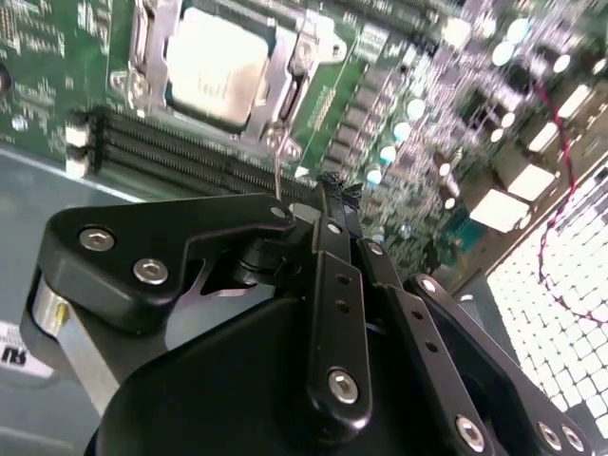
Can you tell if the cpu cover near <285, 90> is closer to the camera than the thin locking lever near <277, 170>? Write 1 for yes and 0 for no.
1
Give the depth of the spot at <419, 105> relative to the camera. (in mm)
175 millimeters, roughly.
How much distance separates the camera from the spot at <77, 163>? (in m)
It's roughly 0.20 meters from the lens.
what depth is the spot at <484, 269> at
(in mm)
Looks like 198 millimeters.
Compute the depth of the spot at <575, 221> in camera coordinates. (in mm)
I'd say 157 millimeters.
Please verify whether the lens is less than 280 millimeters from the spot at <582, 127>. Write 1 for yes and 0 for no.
1
